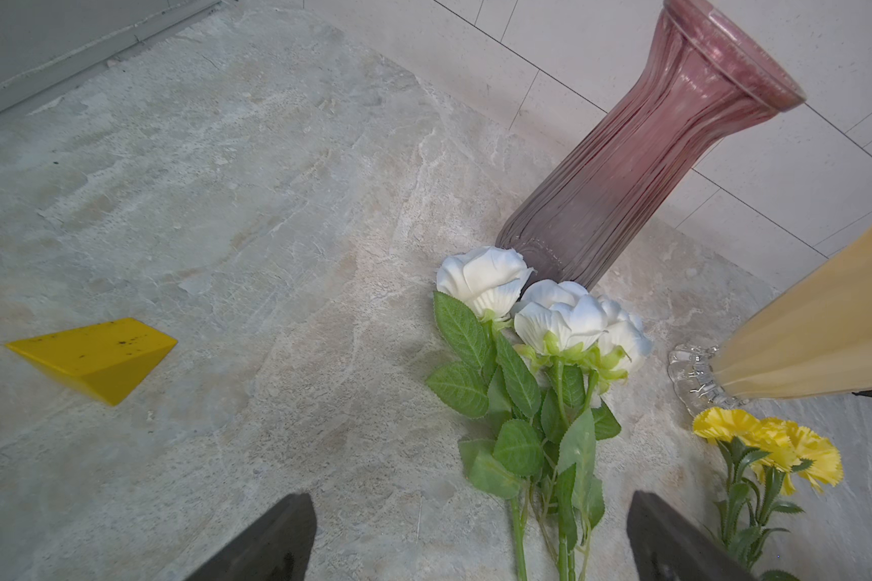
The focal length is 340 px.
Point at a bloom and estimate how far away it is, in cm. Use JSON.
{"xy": [484, 276], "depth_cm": 24.9}
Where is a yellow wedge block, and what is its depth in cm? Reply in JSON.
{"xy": [99, 358], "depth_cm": 15.6}
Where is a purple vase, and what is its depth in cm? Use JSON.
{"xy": [711, 88], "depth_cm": 19.1}
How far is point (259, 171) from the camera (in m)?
0.28
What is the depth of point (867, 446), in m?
0.45
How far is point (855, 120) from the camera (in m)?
0.43
